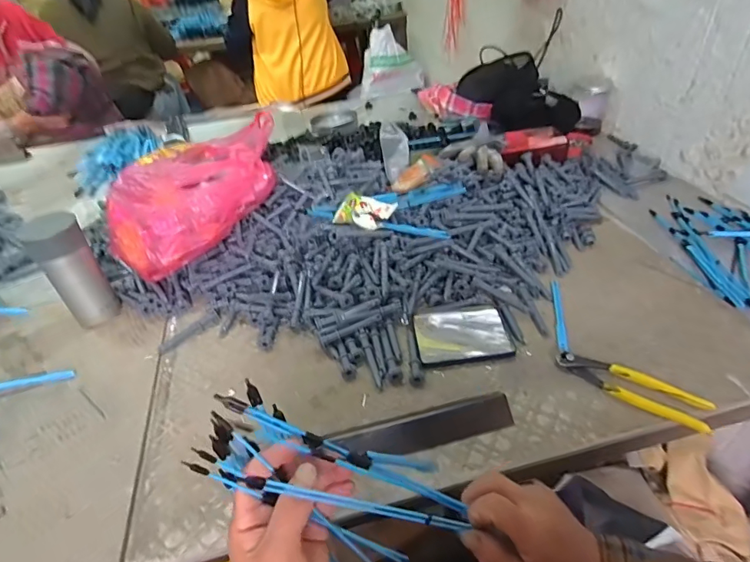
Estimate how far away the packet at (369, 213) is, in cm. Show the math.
Edges: (338, 207), (389, 218)
Real size across the line of sight: about 9.0 cm
Size in the image = sqrt((389 - 338)^2 + (218 - 207)^2) = 52 px
Focal length: about 450 px
Depth = focal length * real size / size in the image = 450 * 9.0 / 52 = 77.9 cm
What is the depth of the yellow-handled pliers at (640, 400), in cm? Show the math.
Edges: (556, 362), (709, 426)
Real size across the line of sight: about 19.8 cm
Size in the image = sqrt((709 - 556)^2 + (426 - 362)^2) = 166 px
Depth = focal length * real size / size in the image = 450 * 19.8 / 166 = 53.7 cm
